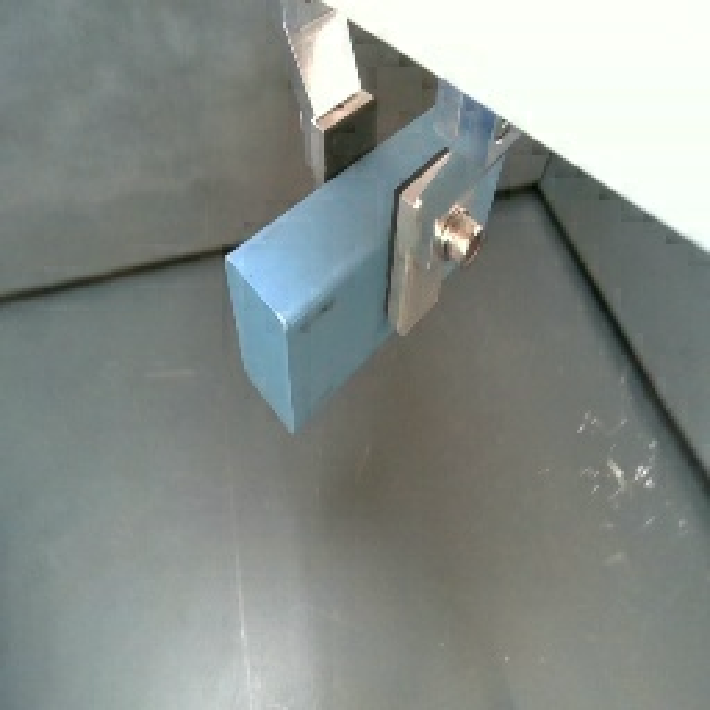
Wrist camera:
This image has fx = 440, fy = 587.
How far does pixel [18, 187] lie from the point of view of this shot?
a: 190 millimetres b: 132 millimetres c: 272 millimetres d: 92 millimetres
c
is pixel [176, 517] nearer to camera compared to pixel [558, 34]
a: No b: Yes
a
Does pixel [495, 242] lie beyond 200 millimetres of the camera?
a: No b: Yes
b
